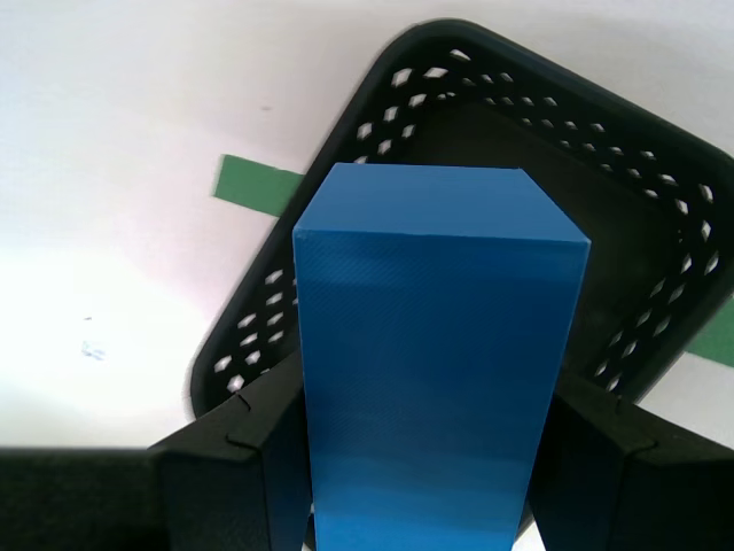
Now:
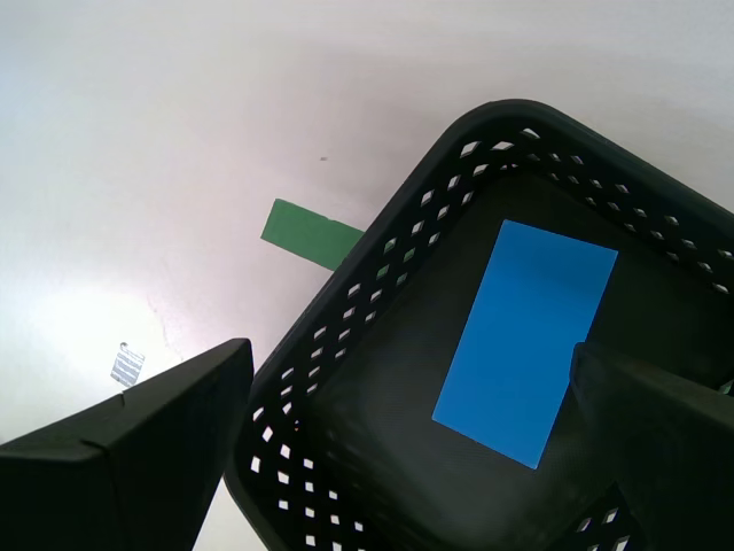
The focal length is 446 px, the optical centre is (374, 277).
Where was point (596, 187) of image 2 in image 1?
[529, 105]
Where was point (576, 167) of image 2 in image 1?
[507, 86]
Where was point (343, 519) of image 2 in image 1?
hidden
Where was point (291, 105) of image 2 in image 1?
[227, 56]
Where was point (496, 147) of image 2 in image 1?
[429, 74]
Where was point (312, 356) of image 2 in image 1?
[271, 302]
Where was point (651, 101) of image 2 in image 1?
[579, 17]
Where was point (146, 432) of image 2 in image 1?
on the gripper
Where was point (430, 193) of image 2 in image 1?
[369, 126]
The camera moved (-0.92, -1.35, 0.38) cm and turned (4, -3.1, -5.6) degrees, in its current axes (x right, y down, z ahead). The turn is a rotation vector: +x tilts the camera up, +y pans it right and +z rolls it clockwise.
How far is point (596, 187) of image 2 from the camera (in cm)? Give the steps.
Match in image 1: (529, 105)
Lens distortion: small
Corrected for the turn = (529, 105) rotated by (-4, 3.1, 5.6) degrees = (567, 154)
Disparity in y = 154 − 187 = -33 px
Pixels from centre = 154 − 277 = -123 px
Depth = (focal length × move down − pixels from centre × move ahead) ÷ disparity = (446 × (-1.35) − (-123) × 0.38) ÷ (-33) = (-602.1 − (-46.74)) ÷ (-33) = -555.36 ÷ (-33) = 16.8 cm
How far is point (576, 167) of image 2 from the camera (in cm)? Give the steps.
Match in image 1: (507, 86)
Lens distortion: small
Corrected for the turn = (507, 86) rotated by (-4, 3.1, 5.6) degrees = (546, 133)
Disparity in y = 133 − 167 = -34 px
Pixels from centre = 133 − 277 = -144 px
Depth = (focal length × move down − pixels from centre × move ahead) ÷ disparity = (446 × (-1.35) − (-144) × 0.38) ÷ (-34) = (-602.1 − (-54.72)) ÷ (-34) = -547.38 ÷ (-34) = 16.1 cm
